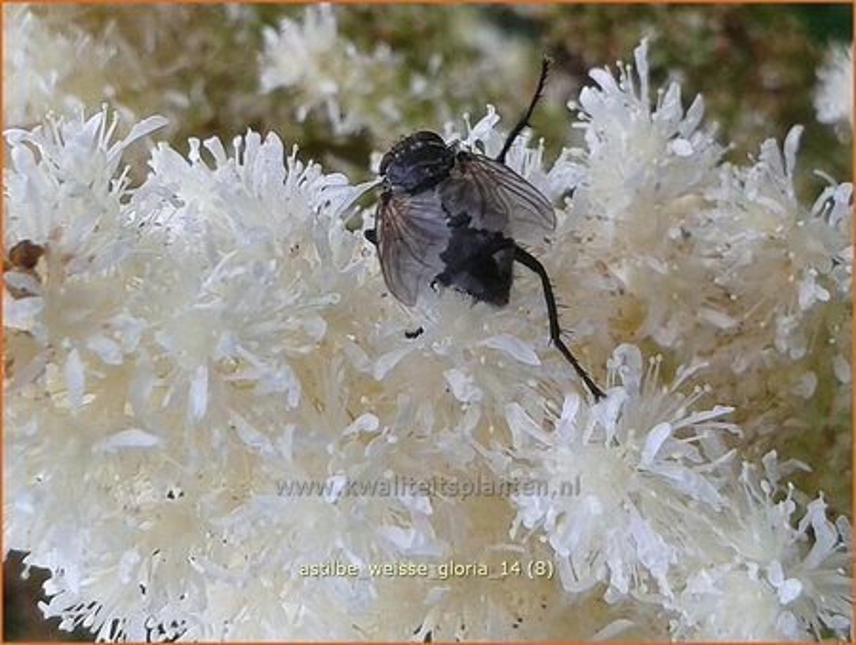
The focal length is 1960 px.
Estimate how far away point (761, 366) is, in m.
0.09
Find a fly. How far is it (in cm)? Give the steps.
Position in the image: (461, 221)
Edge pixels: (396, 145), (602, 396)
Size in pixels = √((602 − 396)² + (396 − 145)²) = 325 px
Actual size ≈ 1.3 cm
Depth = focal length × actual size ÷ size in pixels = 1960 × 1.3 ÷ 325 = 7.8 cm
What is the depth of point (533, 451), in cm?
8.1
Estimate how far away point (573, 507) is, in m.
0.08
